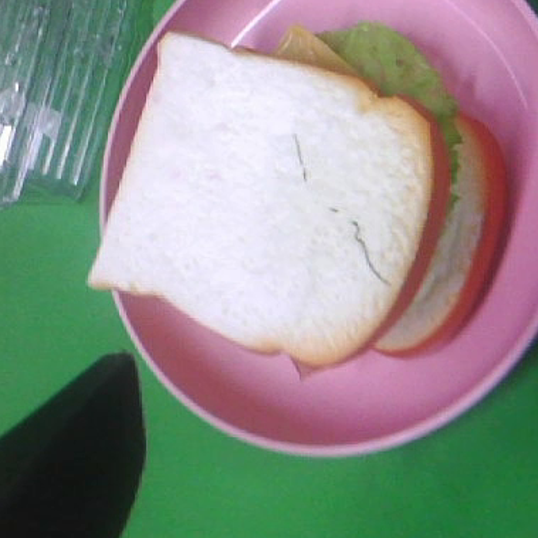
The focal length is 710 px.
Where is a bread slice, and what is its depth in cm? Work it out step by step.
Position in the image: (280, 206)
Edge pixels: (237, 341), (320, 68)
Apparent size = sqrt((320 - 237)^2 + (341 - 68)^2) = 285 px
Physical size: about 10.4 cm
Depth = focal length * physical size / apparent size = 710 * 10.4 / 285 = 25.9 cm
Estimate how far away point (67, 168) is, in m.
0.379
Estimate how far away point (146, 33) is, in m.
0.368
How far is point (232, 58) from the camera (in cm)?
27.5
